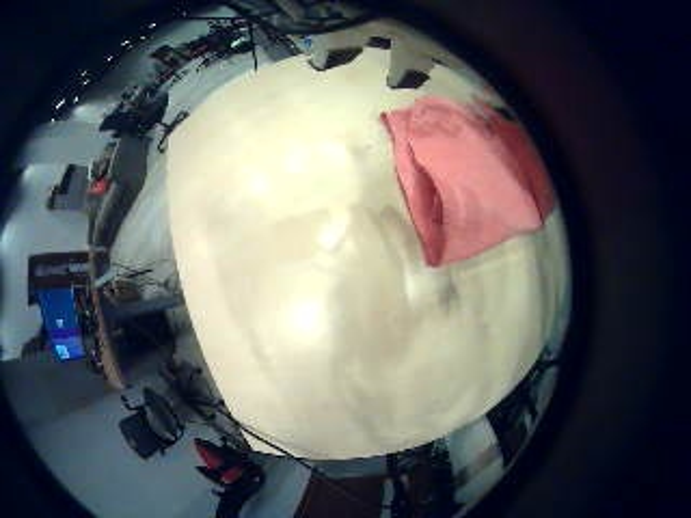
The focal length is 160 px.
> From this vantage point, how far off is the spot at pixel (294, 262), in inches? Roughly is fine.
Estimated at 7 in.
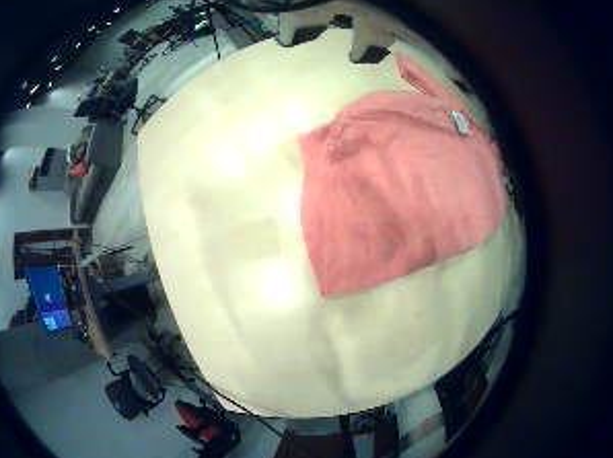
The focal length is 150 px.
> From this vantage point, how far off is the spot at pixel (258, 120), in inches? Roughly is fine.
Estimated at 8 in.
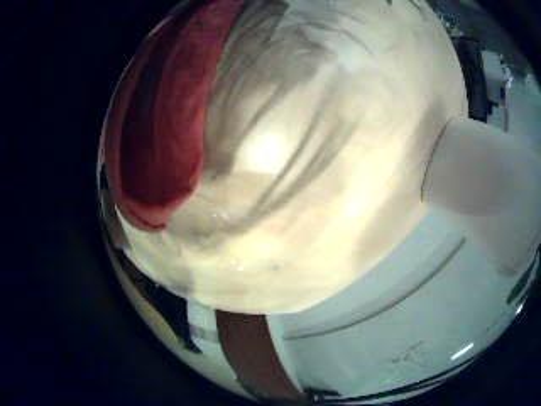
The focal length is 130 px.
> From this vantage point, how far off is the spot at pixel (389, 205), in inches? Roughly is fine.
Estimated at 6 in.
